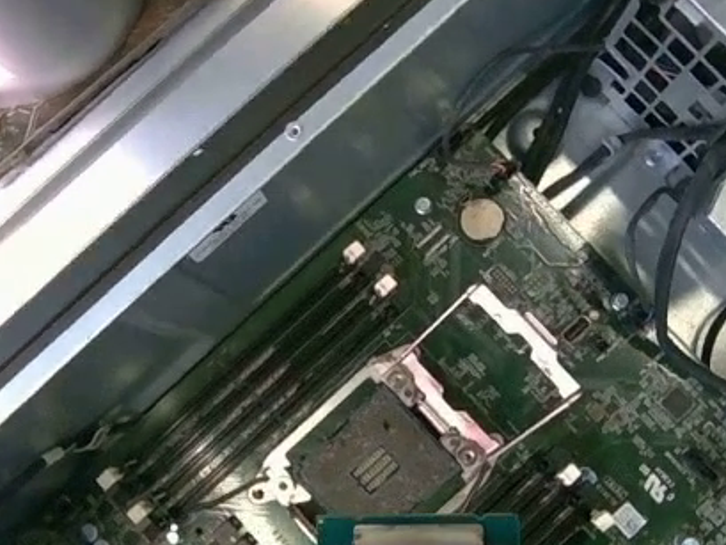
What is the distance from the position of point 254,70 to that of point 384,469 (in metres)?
0.212

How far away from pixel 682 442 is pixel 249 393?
0.199 meters

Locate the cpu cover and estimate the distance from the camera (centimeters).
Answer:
[535, 341], 31.9 centimeters

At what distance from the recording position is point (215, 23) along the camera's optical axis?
37.7 centimetres

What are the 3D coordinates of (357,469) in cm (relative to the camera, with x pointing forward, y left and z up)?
(31.1, 0.2, -8.8)

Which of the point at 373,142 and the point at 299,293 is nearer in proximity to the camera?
the point at 373,142

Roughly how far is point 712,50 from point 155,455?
28.6cm

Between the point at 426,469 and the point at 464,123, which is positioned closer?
the point at 426,469

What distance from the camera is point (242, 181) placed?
0.183 meters

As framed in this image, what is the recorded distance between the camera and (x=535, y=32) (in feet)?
1.027

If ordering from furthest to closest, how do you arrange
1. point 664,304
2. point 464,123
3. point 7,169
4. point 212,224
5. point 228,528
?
point 7,169
point 464,123
point 228,528
point 664,304
point 212,224

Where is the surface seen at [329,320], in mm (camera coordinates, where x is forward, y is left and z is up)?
(324, 15, -22)

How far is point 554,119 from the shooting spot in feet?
1.125

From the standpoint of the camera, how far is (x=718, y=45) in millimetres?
264

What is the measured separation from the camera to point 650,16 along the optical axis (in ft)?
0.931

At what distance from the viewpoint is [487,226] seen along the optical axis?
32.4 cm

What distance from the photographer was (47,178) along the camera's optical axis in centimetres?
36.8

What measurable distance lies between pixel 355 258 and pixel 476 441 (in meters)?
0.096
